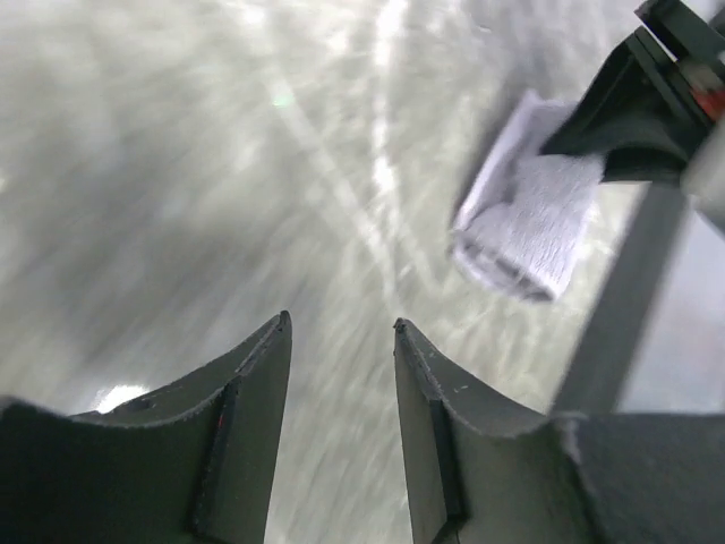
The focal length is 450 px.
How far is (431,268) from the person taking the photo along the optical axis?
0.271 metres

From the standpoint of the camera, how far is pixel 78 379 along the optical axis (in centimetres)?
16.5

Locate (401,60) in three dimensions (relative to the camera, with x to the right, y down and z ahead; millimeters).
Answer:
(22, -116, 238)

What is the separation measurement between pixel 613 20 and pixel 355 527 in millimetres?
432

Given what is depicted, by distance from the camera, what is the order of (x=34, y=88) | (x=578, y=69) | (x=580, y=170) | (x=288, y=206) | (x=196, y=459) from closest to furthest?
1. (x=196, y=459)
2. (x=34, y=88)
3. (x=288, y=206)
4. (x=580, y=170)
5. (x=578, y=69)

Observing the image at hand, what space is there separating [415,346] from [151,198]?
0.401ft

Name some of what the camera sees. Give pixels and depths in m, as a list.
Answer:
- grey towel (527, 220): 0.258 m

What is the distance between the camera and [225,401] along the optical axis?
3.21 inches

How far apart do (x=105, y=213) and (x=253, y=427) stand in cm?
11.2

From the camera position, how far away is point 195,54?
17.6 cm

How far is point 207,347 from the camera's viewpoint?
0.635ft

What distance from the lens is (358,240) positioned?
0.773 feet

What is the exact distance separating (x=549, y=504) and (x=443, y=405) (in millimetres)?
42

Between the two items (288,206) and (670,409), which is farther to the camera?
(670,409)

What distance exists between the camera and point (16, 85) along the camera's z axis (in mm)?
145

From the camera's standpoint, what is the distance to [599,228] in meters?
0.393

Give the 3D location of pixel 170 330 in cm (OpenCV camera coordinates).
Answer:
(-7.9, 2.3, 18.3)

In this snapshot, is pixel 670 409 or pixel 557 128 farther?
pixel 670 409
